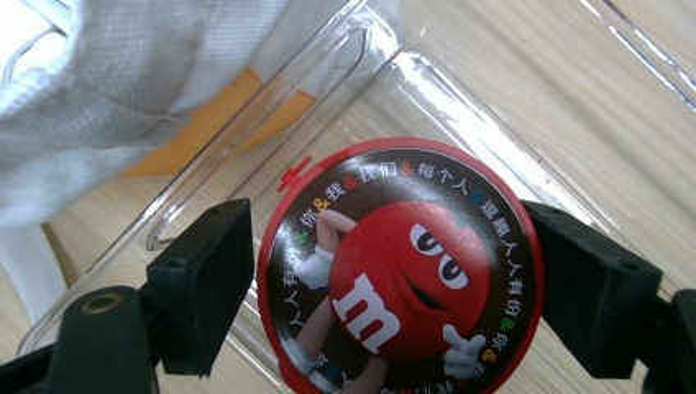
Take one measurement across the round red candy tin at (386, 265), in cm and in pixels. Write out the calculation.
Actual size ≈ 5.5 cm
Edge pixels: (260, 265), (542, 265)
Size in pixels = 542 − 260 = 282 px
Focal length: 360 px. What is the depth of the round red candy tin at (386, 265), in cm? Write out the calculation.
Distance = focal length × actual size ÷ size in pixels = 360 × 5.5 ÷ 282 = 7.0 cm
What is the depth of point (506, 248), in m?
0.07
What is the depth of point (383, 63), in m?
0.16
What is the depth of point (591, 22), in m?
0.16
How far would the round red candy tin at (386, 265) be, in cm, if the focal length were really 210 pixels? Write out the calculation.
Distance = focal length × actual size ÷ size in pixels = 210 × 5.5 ÷ 282 = 4.1 cm
